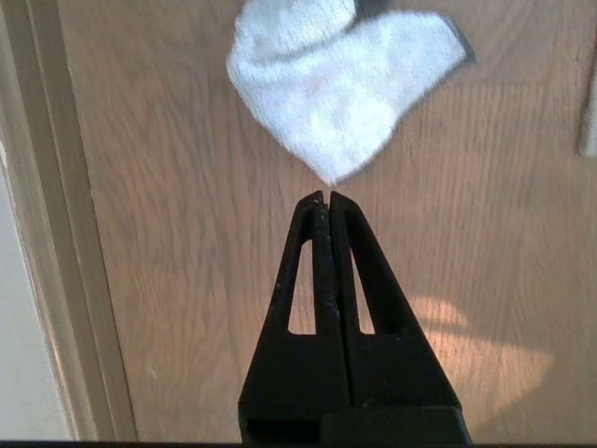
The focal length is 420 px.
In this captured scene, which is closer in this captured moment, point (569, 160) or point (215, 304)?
point (569, 160)

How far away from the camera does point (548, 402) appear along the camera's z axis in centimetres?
39.4

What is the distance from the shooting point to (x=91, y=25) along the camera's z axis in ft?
1.031

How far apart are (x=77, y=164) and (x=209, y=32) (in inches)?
5.98

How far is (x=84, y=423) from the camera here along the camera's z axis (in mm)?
374

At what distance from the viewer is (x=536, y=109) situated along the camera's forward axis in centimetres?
30.7

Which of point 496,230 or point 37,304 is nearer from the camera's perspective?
point 37,304

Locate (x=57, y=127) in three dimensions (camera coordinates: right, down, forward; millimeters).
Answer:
(-186, -74, 318)

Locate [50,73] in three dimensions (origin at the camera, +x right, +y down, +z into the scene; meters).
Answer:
(-0.186, -0.112, 0.307)

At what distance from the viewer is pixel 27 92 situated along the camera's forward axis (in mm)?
291

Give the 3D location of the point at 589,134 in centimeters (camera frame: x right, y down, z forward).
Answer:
(21.2, -6.5, 30.8)

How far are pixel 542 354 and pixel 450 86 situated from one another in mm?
255

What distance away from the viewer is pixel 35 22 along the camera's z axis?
0.292 m

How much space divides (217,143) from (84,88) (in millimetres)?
114

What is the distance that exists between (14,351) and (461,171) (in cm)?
36.1

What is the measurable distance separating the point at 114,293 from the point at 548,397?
0.421 meters

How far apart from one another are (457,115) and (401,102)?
0.152ft

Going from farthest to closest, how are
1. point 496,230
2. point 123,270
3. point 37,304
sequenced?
1. point 123,270
2. point 496,230
3. point 37,304

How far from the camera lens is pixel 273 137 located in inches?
13.09

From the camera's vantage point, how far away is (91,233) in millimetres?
363

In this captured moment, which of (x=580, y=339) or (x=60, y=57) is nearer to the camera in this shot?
(x=60, y=57)

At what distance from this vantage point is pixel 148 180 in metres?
0.352

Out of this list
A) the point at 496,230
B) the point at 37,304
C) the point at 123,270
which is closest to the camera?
the point at 37,304
